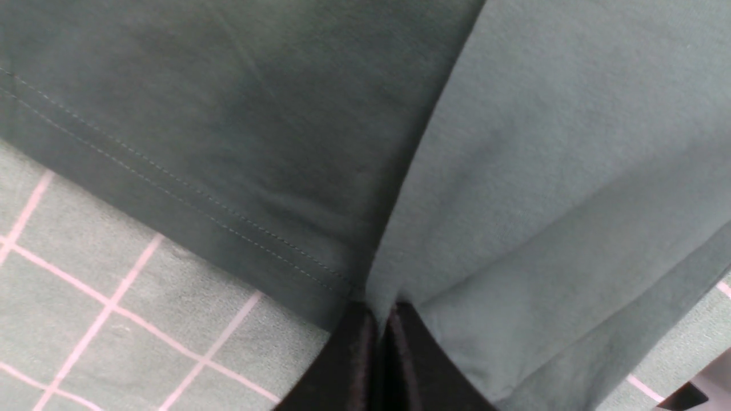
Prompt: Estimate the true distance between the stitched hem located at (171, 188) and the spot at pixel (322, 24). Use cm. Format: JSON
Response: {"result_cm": 7.2}

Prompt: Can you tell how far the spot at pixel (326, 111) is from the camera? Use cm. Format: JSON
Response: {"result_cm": 16.2}

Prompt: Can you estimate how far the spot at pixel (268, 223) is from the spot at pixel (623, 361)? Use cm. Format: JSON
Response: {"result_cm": 13.7}

